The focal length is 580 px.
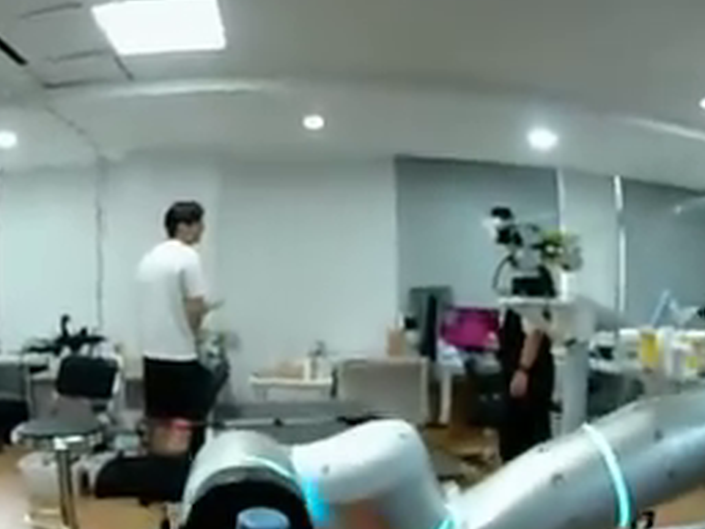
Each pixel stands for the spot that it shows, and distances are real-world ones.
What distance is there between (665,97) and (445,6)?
1942 millimetres

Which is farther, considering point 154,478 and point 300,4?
point 300,4

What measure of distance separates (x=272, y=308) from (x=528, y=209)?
2649 millimetres

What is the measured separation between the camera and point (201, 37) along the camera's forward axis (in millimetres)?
2787

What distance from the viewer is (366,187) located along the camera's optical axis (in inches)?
207.56

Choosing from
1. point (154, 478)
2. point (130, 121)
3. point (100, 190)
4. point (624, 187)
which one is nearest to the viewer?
point (154, 478)

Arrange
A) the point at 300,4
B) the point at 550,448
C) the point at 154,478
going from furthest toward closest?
the point at 300,4
the point at 154,478
the point at 550,448

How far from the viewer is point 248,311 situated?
194.65 inches

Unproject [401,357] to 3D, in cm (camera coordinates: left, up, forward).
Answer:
(-42.4, -77.8, 487.6)

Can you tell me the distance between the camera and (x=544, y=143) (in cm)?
474.1

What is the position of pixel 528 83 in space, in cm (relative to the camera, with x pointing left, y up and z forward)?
(-119.4, 123.4, 367.8)

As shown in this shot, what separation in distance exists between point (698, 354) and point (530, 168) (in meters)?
2.465

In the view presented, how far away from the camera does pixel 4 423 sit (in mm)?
4234

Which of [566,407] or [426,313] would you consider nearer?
[566,407]

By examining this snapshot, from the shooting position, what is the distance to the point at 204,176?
16.181 feet

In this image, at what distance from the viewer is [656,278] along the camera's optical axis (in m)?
5.632

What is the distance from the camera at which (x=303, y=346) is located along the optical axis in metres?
5.001

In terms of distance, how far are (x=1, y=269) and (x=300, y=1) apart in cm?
377.0

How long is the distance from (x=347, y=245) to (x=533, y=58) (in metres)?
2.497

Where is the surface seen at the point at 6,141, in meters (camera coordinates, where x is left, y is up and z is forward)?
(2.610, 1.061, 3.891)

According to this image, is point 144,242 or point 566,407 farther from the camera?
point 144,242

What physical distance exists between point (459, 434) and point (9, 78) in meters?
4.204

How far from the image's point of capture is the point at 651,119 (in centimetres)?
395.1
